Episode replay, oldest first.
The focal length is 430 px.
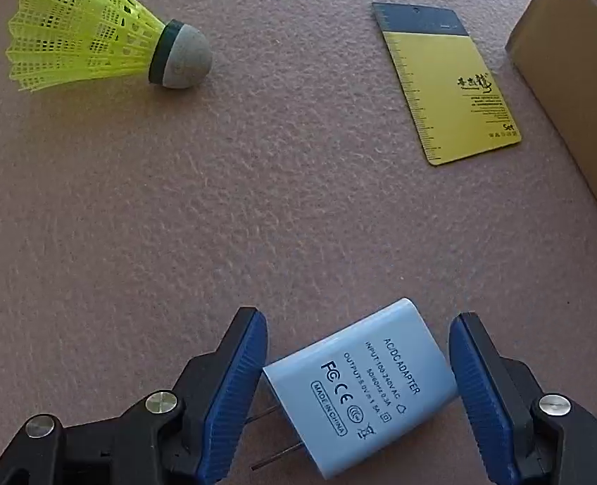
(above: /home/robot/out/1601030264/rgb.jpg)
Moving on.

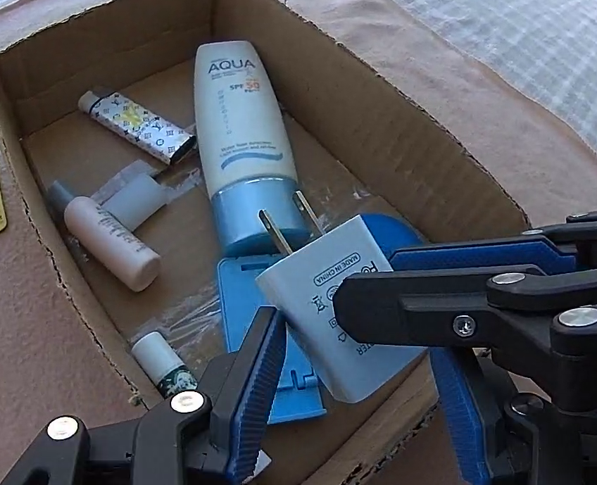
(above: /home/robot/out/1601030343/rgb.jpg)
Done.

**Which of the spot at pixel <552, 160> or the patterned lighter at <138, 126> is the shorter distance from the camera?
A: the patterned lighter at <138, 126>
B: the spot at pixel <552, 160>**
A

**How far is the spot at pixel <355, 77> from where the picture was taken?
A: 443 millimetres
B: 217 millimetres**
B

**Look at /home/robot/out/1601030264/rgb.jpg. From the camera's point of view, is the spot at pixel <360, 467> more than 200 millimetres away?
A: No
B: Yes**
A

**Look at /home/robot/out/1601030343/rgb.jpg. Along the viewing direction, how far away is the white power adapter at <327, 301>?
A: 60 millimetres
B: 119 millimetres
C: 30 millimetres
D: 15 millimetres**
B

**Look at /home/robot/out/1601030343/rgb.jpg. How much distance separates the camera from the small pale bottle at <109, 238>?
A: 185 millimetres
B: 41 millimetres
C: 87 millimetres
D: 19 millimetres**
A

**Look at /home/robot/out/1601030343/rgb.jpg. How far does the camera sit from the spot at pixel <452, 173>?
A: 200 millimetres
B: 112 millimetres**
A

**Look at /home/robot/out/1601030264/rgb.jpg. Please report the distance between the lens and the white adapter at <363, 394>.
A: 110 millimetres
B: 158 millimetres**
A

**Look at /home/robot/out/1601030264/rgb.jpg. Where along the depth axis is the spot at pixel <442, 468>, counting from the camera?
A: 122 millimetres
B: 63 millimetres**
A

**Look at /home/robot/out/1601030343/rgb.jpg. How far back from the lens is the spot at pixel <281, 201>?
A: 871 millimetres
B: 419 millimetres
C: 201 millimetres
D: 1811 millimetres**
C

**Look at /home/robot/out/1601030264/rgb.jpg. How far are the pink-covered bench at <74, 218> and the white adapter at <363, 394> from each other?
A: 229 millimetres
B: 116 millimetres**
B

